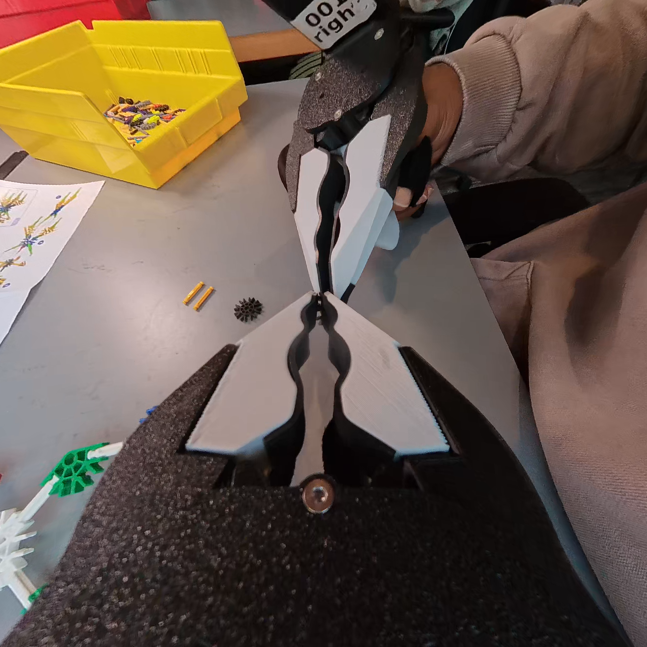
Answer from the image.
In camera coordinates, the spot at pixel (641, 452) has a depth of 108mm.
From the look of it, the spot at pixel (127, 401) is 197mm from the camera.
The distance between the lens and the spot at pixel (36, 408) is 201mm.
The spot at pixel (295, 280) has a depth from the camera of 243mm.
The distance between the camera and the spot at pixel (95, 331) comes out to 234mm.
Between the spot at pixel (587, 250) and the spot at pixel (287, 324), the nearer to the camera turns out to be the spot at pixel (287, 324).
The Euclidean distance from the spot at pixel (95, 331) to the spot at pixel (127, 401) measures 82mm.
